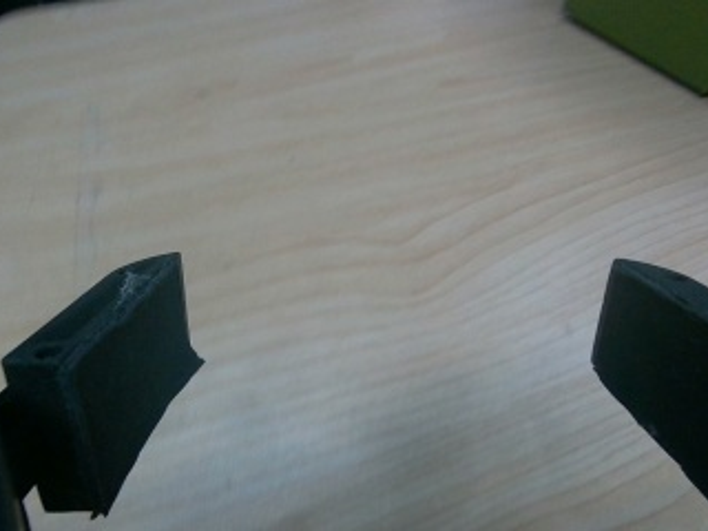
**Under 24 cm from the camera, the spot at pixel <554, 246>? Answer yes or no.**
yes

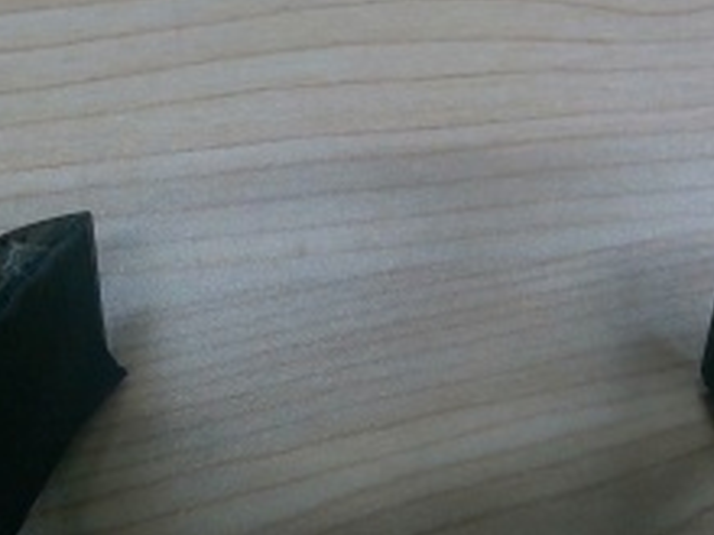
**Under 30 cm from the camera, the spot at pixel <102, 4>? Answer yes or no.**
yes

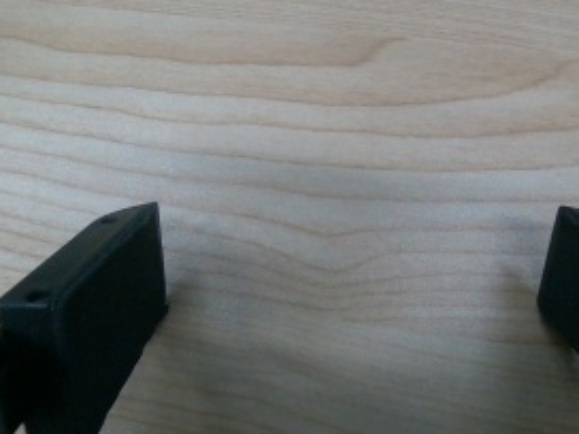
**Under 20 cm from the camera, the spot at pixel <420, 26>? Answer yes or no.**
yes

